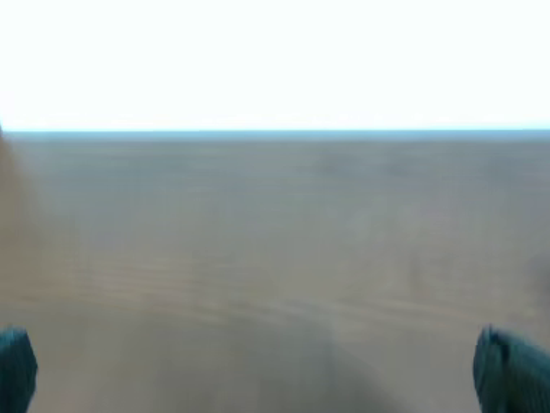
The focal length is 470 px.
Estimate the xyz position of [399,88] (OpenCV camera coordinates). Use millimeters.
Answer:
(156, -149, 598)

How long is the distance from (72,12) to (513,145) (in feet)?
1.930

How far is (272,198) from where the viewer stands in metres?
0.530

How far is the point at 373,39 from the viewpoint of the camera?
0.565 m

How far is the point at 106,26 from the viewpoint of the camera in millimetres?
599

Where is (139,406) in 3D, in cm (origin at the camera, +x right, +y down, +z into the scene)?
(-9.7, 14.2, 33.1)

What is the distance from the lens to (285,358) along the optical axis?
1.179ft

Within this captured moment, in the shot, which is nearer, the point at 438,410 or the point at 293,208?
the point at 438,410

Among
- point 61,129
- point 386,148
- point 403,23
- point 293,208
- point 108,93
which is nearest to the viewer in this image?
point 293,208

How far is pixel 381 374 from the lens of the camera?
0.347 metres

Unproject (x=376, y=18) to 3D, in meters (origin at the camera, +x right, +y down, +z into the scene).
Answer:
(0.118, -0.222, 0.550)

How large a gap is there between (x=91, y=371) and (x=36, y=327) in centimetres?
7.8

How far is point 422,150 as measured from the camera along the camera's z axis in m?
0.595

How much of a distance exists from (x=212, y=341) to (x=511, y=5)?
48.1 centimetres

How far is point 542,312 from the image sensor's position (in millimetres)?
384

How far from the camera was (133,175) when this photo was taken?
590 millimetres

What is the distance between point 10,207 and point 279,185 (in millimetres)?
324

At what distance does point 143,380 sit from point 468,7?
20.08 inches

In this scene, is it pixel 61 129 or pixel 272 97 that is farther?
pixel 61 129

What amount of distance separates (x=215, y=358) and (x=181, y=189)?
9.69 inches

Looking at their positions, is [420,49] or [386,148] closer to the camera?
[420,49]

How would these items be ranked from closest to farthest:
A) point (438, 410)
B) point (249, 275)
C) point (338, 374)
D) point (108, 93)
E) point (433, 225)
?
point (438, 410), point (338, 374), point (249, 275), point (433, 225), point (108, 93)

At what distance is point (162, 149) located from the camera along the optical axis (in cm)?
64.3
